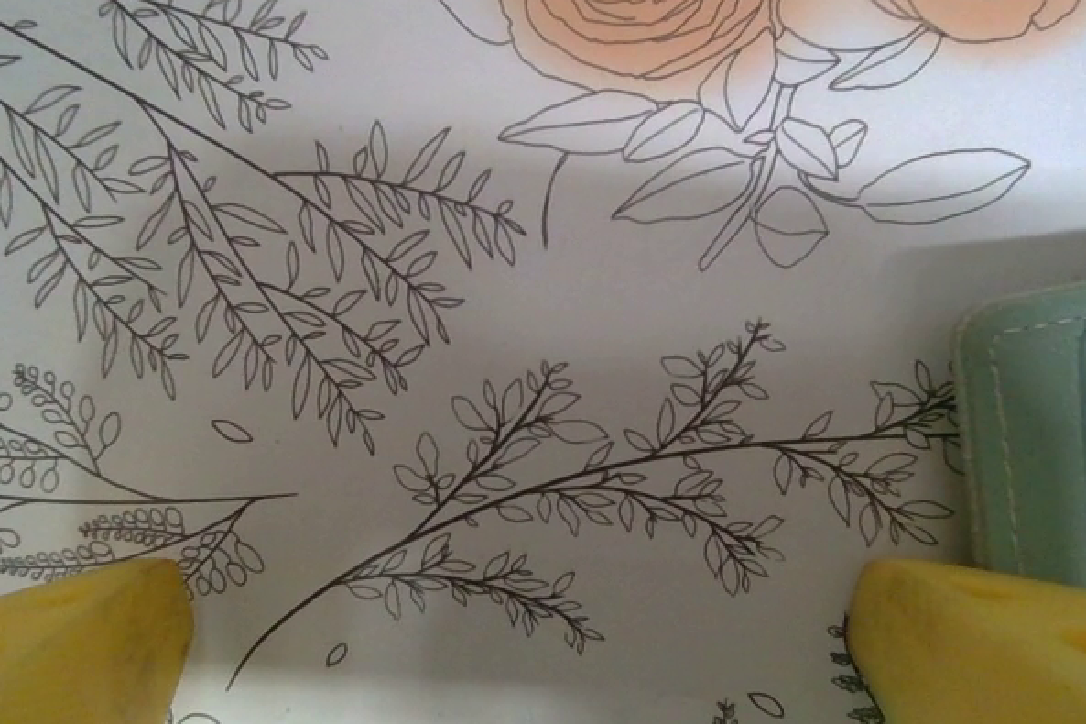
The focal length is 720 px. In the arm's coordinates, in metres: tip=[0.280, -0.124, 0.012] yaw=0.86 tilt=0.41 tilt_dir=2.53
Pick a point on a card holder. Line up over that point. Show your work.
Card holder: pixel (1042, 435)
Where the gripper would land: (540, 583)
Error right in the image ≈ 0.058 m
Error up in the image ≈ 0.021 m
Image right, in the arm's axes = (cos(yaw), sin(yaw)) = (cos(0.86), sin(0.86)) = (0.652, 0.758)
Image up, in the arm's axes = (-sin(yaw), cos(yaw)) = (-0.758, 0.652)
Move = error right × image right + error up × image up = 0.058 × (0.652, 0.758) + 0.021 × (-0.758, 0.652) = (0.022, 0.058) m
Goal = tip + move = (0.280, -0.124) + (0.022, 0.058) = (0.302, -0.066) m
Distance to move = √(0.022² + 0.058²) = 0.062 m
Lined up before the move (within 0.02 m)? 0.062 ≥ 0.02, so no
